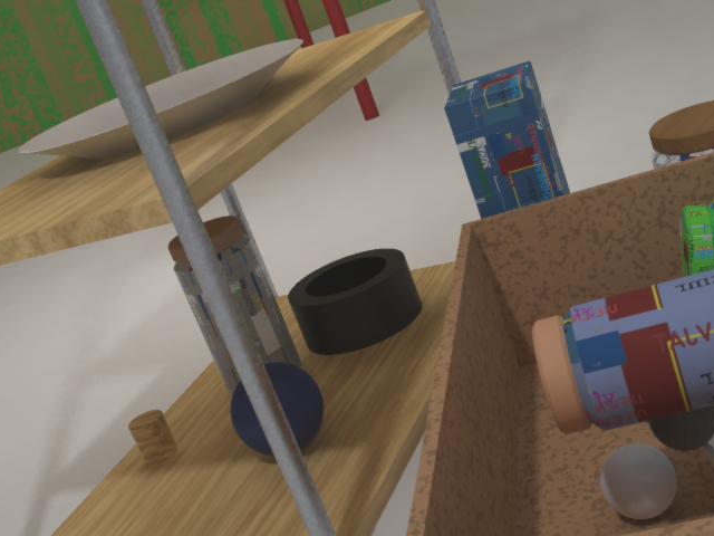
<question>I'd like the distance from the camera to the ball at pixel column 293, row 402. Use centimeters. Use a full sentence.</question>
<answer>The ball at pixel column 293, row 402 appears at a camera distance of 71.8 centimeters.</answer>
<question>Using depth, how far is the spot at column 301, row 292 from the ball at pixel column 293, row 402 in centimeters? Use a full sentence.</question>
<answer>A straight line from the spot at column 301, row 292 to the ball at pixel column 293, row 402 would be 21.5 centimeters long.</answer>
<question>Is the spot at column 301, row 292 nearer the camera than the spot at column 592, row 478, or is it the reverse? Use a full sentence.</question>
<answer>Of the spot at column 592, row 478 and the spot at column 301, row 292, the one nearer the lens is the spot at column 592, row 478.</answer>
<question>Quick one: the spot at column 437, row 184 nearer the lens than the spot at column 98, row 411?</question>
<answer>nope</answer>
